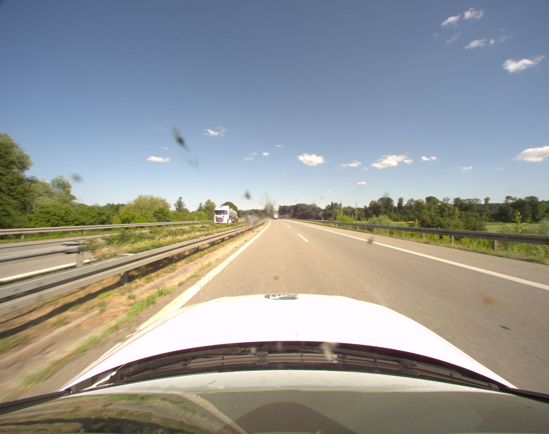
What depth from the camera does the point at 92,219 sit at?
2102cm

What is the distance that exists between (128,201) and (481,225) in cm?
6963

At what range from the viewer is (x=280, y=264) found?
650 centimetres

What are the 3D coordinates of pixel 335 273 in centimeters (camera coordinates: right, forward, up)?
(155, 555, -153)

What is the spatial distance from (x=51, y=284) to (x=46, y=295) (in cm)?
17

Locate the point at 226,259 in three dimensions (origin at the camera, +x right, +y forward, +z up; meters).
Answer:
(-1.87, 7.47, -1.58)

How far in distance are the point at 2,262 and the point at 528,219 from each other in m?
19.7

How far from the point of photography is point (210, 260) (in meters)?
7.54

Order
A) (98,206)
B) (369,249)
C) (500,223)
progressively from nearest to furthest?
(369,249)
(500,223)
(98,206)

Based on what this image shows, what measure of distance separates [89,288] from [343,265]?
20.4 ft

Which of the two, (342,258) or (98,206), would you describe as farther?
(98,206)

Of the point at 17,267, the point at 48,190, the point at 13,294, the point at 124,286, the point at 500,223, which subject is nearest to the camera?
the point at 13,294

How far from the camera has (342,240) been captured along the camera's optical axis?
41.6ft

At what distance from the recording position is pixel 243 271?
5.83m

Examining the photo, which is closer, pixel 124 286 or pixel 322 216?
pixel 124 286

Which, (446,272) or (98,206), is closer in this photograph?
(446,272)

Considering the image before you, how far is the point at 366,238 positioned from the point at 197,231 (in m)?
10.5

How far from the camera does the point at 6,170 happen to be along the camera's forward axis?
20690mm

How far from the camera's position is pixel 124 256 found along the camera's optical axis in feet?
14.7

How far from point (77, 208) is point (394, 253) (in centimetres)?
2793

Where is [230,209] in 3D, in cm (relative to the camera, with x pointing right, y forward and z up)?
(-1024, 4378, 139)

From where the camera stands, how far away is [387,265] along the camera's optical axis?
6.22m

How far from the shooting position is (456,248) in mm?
8821
